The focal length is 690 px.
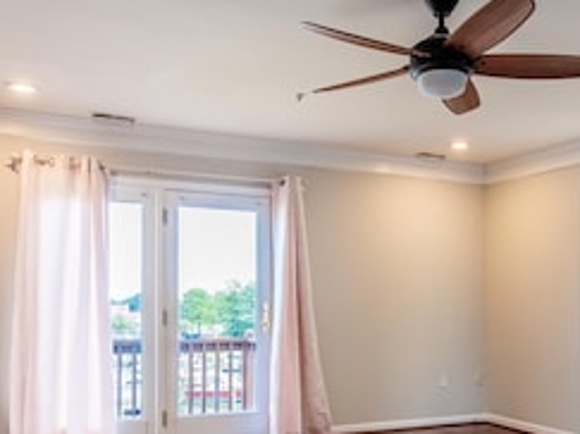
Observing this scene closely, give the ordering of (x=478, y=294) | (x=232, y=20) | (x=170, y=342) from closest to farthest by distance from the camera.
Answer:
1. (x=232, y=20)
2. (x=170, y=342)
3. (x=478, y=294)

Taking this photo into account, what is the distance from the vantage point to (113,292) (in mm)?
5539

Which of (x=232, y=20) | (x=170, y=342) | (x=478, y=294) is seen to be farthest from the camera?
(x=478, y=294)

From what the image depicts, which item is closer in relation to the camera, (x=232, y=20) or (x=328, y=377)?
(x=232, y=20)

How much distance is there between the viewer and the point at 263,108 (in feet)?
16.6

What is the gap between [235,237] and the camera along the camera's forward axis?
595cm

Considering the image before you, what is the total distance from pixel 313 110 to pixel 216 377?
2.34 meters

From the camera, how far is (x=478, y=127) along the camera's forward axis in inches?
209

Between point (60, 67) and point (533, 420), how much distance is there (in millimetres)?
4645

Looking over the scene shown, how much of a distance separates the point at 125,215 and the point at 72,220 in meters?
0.41

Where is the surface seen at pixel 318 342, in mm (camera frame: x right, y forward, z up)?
(270, 5993, -1111)

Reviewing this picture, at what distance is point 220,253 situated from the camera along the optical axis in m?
5.89

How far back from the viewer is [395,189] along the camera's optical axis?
644 centimetres

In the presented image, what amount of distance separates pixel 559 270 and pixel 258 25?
3525 mm

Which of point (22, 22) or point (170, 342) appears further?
point (170, 342)

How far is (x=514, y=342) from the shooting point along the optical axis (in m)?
6.18

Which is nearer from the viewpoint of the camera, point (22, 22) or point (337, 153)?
point (22, 22)

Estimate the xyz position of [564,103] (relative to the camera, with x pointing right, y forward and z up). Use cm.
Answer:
(186, 456, 76)

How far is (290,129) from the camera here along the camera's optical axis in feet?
18.5

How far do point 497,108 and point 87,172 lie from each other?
9.90 ft

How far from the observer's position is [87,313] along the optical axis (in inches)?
208

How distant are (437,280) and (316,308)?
50.4 inches

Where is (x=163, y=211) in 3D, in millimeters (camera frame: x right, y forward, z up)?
(-960, 5725, 16)
